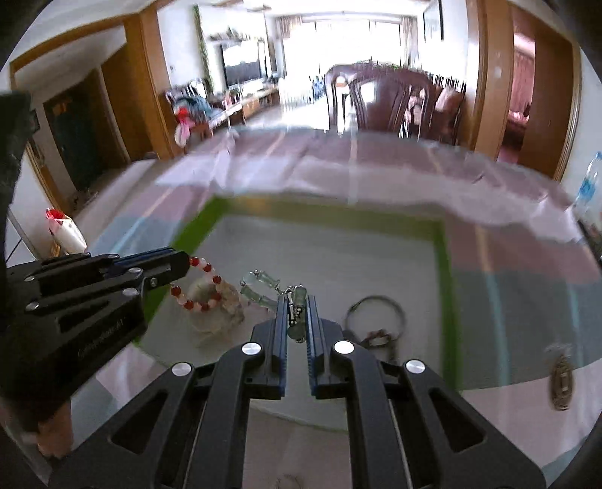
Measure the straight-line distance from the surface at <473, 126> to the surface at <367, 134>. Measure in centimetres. Roughly 176.7 centimeters in a straight line.
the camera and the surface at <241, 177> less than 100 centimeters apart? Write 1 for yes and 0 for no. 1
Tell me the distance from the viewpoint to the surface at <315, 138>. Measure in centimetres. 57.0 centimeters.
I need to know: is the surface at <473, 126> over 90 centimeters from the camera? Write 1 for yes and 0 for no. 1
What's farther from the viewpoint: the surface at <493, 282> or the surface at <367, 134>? The surface at <367, 134>, by depth.
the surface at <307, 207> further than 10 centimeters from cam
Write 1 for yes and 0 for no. 1
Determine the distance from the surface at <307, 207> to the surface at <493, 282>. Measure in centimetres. I'd say 26.4 centimeters.
